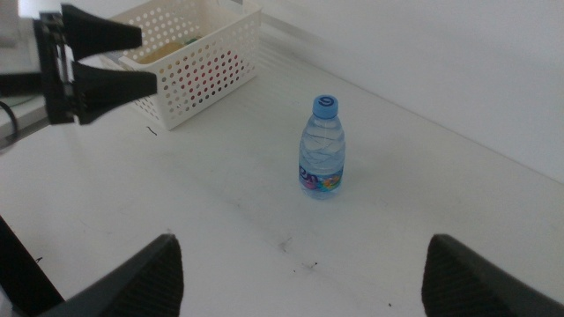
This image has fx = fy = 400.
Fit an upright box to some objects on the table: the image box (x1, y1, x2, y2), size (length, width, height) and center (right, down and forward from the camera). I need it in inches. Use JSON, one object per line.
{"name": "clear plastic water bottle", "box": [299, 95, 345, 199], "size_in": [2.3, 1.2, 6.8], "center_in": [2.1, -0.1, 21.3]}

